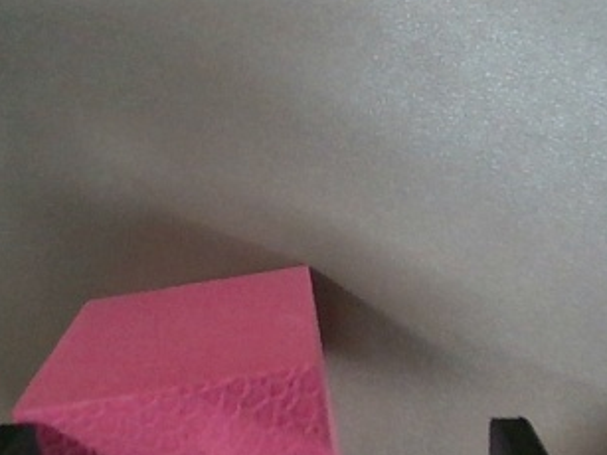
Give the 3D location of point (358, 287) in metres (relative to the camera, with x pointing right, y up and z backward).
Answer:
(0.015, -0.015, -0.203)

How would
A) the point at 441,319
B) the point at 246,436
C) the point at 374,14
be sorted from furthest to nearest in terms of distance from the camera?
1. the point at 441,319
2. the point at 374,14
3. the point at 246,436

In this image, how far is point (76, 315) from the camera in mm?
205

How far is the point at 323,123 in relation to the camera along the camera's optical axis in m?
0.192

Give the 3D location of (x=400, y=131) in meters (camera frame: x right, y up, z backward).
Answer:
(0.025, 0.024, -0.192)

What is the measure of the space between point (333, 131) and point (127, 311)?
68 mm

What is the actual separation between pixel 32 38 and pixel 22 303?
69 millimetres

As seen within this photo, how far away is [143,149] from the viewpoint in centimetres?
19.3

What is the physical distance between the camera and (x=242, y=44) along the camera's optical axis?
0.613 ft

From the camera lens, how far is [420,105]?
19.1cm

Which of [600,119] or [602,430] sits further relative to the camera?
[602,430]

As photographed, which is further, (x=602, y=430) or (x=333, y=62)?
(x=602, y=430)

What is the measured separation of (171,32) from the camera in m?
0.186

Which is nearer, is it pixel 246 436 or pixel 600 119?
pixel 246 436

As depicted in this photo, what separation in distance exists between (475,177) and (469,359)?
0.162 ft

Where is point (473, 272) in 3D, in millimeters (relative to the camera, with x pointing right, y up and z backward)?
(45, -11, -202)

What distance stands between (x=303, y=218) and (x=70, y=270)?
0.062m

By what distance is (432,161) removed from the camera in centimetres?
19.4

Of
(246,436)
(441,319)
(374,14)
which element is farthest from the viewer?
(441,319)

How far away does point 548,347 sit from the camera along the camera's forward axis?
0.679ft

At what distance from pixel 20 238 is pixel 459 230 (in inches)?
4.46

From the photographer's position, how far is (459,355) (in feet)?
0.681
